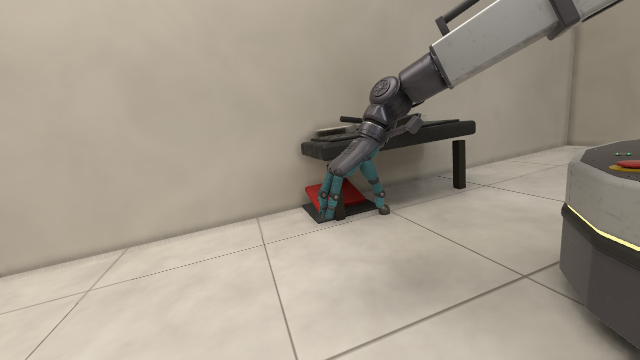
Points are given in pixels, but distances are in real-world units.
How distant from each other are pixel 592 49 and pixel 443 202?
152.7cm

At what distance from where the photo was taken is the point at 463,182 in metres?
1.149

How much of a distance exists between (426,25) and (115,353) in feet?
5.323

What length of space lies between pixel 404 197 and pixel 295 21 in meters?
0.886

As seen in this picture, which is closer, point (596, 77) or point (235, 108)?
point (235, 108)

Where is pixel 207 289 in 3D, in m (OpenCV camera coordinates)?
(-0.289, 0.282, 0.658)

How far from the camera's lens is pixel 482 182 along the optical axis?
1.209 m

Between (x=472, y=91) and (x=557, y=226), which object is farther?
(x=472, y=91)

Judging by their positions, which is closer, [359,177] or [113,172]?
[113,172]

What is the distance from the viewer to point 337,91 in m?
1.172

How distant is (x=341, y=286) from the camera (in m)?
0.597

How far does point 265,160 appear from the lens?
1.121 metres

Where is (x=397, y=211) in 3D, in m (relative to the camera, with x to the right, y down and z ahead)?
(0.303, 0.123, 1.000)

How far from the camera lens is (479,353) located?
1.291 ft

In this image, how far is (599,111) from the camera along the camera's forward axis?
1.561 metres

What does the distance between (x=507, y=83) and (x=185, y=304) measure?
1.871 meters

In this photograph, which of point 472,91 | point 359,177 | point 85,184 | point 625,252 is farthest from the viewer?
point 472,91

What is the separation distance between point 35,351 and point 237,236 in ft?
1.771

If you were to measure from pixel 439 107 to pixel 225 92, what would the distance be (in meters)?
1.073

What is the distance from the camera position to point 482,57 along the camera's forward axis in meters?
0.395

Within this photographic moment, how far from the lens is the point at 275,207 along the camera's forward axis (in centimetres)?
117.0

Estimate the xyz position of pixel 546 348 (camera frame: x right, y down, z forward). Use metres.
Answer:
(0.343, 0.255, 0.387)

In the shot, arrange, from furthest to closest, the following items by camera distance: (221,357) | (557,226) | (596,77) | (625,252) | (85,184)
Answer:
1. (596,77)
2. (85,184)
3. (557,226)
4. (221,357)
5. (625,252)
